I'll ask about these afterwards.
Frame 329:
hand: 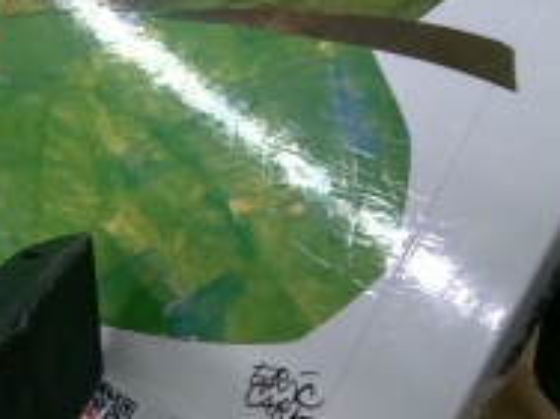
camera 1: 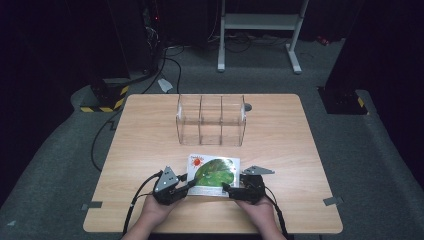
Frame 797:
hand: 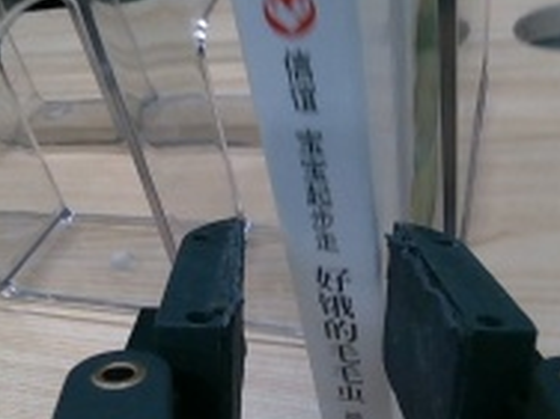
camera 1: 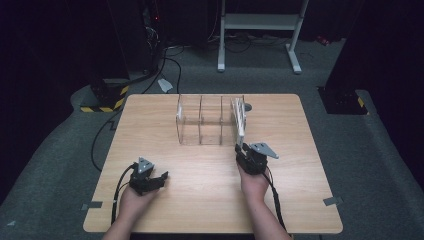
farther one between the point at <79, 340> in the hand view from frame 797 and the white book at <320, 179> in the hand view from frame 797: the point at <79, 340> in the hand view from frame 797
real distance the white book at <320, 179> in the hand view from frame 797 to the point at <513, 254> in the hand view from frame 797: 140 millimetres
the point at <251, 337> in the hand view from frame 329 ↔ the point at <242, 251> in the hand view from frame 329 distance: 13 millimetres
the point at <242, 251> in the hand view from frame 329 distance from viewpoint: 100 millimetres
